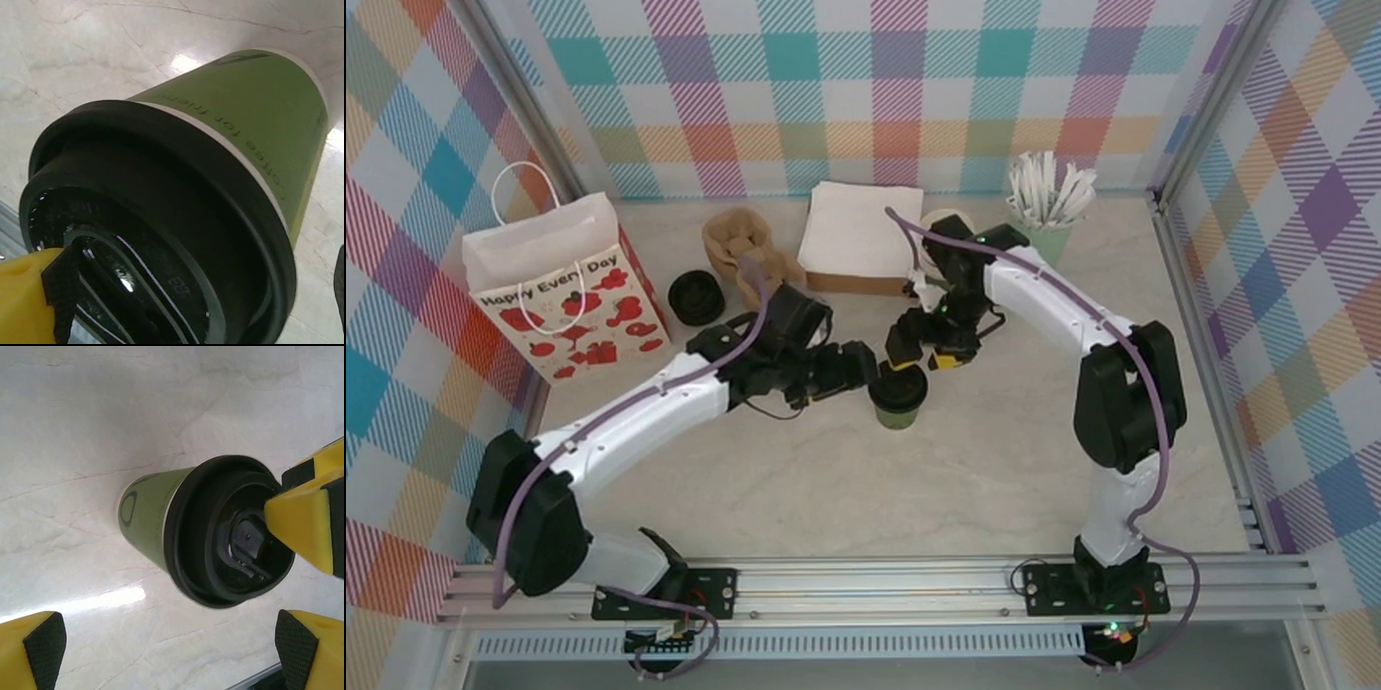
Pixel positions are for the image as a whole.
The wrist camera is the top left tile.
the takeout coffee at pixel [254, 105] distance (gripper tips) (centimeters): 5.3
